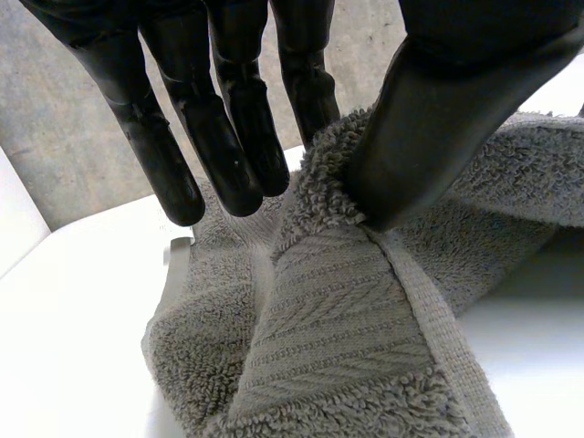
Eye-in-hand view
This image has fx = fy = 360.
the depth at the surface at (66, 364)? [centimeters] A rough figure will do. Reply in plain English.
From the viewpoint of this photo, the surface at (66, 364) is 29 cm away.
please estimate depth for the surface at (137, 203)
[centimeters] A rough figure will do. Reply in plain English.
Relative to the camera, the surface at (137, 203) sits at a depth of 62 cm.
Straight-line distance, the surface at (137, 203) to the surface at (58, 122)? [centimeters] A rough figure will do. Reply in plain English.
The distance from the surface at (137, 203) to the surface at (58, 122) is 18 cm.
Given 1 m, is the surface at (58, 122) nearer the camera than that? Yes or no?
Yes
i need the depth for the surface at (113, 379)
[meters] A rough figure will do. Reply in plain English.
In this image, the depth of the surface at (113, 379) is roughly 0.26 m.
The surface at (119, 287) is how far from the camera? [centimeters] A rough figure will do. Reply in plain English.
The depth of the surface at (119, 287) is 38 cm.
